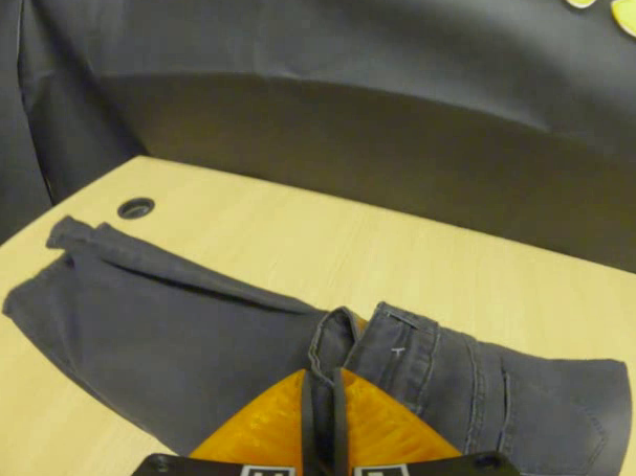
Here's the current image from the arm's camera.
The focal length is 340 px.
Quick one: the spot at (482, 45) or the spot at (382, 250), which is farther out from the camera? spot at (382, 250)
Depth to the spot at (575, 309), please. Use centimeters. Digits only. 30.1
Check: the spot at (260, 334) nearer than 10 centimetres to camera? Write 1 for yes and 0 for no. 0
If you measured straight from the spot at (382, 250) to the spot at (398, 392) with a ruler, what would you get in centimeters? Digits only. 20.3
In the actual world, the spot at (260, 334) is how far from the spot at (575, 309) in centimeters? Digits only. 35.2
